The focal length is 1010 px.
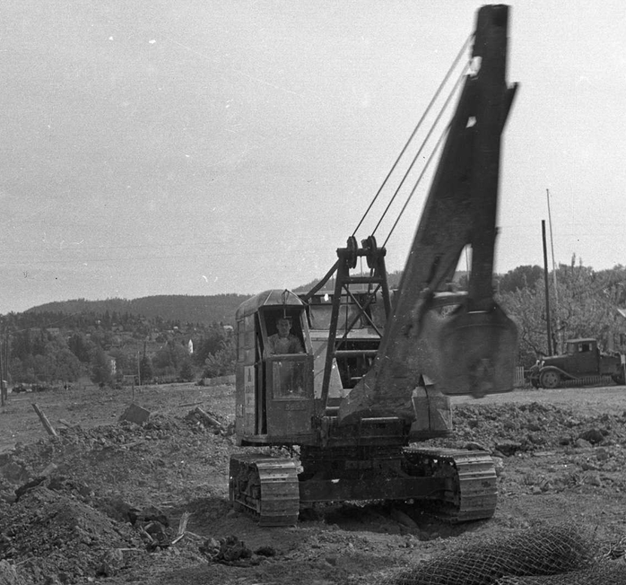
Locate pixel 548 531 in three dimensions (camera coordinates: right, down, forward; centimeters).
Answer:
(175, 178, 756)

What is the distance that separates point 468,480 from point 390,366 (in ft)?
12.6

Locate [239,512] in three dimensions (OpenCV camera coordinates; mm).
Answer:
(-981, 2962, 13374)

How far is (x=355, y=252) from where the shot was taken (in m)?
10.6

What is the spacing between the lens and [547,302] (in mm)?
52035

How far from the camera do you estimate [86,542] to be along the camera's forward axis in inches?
407

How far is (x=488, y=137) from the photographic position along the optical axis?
7.10 metres

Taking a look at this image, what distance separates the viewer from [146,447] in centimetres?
2253

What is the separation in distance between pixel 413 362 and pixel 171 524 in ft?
18.3

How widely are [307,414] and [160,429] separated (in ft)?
53.3

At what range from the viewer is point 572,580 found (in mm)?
6492

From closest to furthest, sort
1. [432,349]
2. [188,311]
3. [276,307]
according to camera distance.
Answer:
1. [432,349]
2. [276,307]
3. [188,311]

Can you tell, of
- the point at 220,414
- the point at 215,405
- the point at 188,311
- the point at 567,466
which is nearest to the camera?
the point at 567,466

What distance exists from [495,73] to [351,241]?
3769 mm

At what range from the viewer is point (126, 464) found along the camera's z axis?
63.2ft

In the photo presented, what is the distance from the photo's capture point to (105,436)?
26806 millimetres

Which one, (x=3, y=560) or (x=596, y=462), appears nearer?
(x=3, y=560)

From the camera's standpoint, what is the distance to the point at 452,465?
1225 cm

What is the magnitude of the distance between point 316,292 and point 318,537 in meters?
3.09

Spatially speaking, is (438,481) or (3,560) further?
(438,481)

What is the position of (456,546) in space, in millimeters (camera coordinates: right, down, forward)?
(1483, 2629, 10413)

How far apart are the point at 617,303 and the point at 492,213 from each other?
6314 cm

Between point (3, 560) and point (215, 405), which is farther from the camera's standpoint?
point (215, 405)
